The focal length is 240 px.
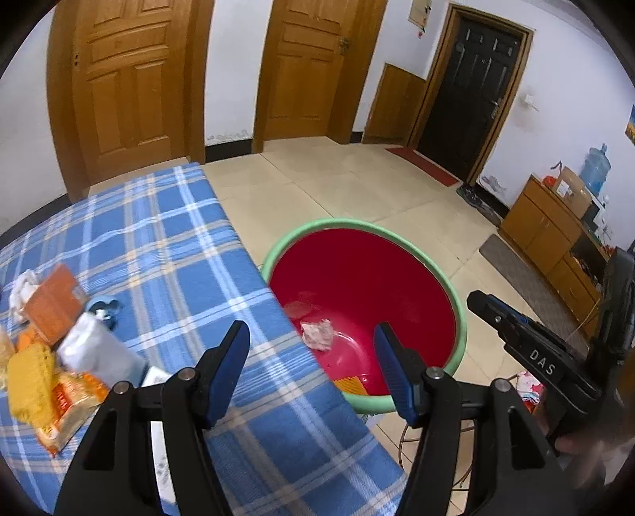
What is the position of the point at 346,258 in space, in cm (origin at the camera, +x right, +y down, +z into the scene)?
(4.7, -0.6, 36.0)

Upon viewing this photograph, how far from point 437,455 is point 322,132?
2.43 m

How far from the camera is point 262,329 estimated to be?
18.9cm

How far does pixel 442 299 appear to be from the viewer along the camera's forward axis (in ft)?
0.94

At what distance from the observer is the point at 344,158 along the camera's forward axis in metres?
1.84

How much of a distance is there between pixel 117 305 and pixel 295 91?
202.2 cm

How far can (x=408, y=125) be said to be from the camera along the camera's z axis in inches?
91.96

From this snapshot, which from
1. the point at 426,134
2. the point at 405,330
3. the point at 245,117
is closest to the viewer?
the point at 405,330

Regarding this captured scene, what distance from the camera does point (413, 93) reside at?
1.98 metres

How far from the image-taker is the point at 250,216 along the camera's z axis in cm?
115.3

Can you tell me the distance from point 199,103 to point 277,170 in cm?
68.6

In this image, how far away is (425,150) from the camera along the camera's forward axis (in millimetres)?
2457

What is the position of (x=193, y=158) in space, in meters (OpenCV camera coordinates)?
(-0.798, -0.688, 1.360)

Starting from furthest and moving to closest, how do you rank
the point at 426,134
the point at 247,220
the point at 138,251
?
1. the point at 426,134
2. the point at 247,220
3. the point at 138,251

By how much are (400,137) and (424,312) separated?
2.73 metres

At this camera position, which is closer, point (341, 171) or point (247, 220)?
point (247, 220)

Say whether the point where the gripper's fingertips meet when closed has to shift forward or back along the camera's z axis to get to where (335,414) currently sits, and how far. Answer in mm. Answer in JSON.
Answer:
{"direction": "forward", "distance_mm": 22}

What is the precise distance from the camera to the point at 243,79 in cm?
114.4

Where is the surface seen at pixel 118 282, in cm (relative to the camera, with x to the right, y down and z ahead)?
(-19.3, 2.0, 18.2)

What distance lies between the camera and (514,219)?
55.71 inches

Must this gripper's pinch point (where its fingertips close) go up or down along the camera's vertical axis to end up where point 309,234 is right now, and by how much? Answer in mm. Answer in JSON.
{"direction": "up", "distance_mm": 70}

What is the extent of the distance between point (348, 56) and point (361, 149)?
0.91 metres

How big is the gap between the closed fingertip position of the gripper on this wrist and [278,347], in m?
0.07

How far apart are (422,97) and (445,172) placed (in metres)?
0.90

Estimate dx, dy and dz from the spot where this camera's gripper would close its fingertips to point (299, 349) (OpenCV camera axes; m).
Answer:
(-0.011, 0.034, 0.053)

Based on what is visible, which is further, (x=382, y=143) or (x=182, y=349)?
(x=382, y=143)
